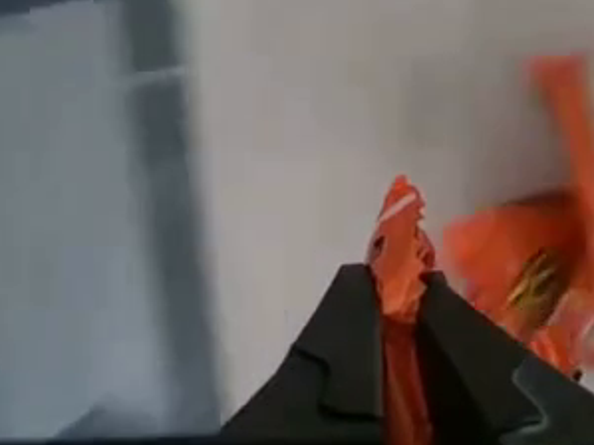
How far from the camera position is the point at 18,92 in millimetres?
251

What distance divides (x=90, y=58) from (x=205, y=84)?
0.152 ft

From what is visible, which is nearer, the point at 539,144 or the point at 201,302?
the point at 539,144

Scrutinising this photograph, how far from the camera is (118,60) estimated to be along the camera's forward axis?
9.01 inches

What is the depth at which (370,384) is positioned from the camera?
6.6 centimetres

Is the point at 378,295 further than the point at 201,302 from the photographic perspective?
No

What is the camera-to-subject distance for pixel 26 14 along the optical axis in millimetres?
238

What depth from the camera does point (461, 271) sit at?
0.183m

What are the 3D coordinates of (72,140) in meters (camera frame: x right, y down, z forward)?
(-0.084, -0.031, 0.248)

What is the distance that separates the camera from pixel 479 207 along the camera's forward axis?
0.195 meters

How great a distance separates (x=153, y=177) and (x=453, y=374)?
183 millimetres

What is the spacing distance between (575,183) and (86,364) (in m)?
0.207

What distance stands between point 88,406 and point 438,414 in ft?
0.774

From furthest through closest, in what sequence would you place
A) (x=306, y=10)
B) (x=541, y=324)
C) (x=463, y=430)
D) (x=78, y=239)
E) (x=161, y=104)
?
(x=78, y=239)
(x=161, y=104)
(x=306, y=10)
(x=541, y=324)
(x=463, y=430)

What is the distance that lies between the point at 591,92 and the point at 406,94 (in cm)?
5.3

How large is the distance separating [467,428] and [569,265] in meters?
0.119

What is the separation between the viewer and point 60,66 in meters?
0.239

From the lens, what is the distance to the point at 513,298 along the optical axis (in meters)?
0.175

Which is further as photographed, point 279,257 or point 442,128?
point 279,257

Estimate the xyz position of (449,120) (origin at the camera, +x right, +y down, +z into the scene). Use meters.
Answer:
(0.046, -0.031, 0.191)

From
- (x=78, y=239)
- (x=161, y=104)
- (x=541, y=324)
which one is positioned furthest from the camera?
(x=78, y=239)

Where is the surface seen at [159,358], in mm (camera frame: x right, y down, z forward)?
(-54, 54, 263)

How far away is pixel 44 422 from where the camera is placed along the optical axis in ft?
0.983
